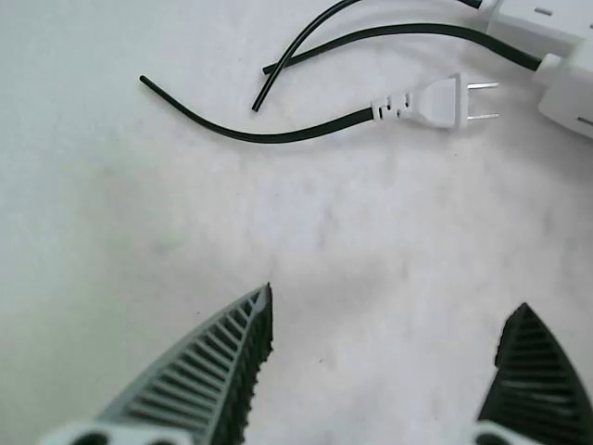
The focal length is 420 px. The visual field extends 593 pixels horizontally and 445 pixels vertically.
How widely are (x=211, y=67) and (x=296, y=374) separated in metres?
0.140

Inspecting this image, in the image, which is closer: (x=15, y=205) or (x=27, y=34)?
(x=15, y=205)

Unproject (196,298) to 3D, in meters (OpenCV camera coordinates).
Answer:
(-0.037, 0.033, 0.171)

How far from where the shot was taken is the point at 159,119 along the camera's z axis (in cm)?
19.5

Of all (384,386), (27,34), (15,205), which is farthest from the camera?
(27,34)

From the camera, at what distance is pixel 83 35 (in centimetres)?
21.3

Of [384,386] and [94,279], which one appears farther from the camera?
[94,279]

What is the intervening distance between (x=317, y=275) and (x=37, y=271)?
0.405 feet

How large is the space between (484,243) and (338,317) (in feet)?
0.202

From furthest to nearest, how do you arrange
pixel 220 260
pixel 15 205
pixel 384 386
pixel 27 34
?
1. pixel 27 34
2. pixel 15 205
3. pixel 220 260
4. pixel 384 386

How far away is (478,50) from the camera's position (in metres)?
0.179

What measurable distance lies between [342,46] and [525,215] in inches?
4.11

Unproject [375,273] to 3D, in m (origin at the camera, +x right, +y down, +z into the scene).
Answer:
(0.034, 0.022, 0.163)

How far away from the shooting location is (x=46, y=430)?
17.0 cm

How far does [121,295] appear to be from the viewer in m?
0.177

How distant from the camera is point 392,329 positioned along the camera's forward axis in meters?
0.157

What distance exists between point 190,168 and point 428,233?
104mm

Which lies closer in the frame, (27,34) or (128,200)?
(128,200)

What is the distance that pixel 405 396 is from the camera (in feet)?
0.497

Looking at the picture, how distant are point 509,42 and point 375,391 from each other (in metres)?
0.146

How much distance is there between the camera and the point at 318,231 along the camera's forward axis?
17.0 cm

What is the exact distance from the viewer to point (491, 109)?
0.171m

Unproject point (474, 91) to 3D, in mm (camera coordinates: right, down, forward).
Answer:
(77, -52, 174)
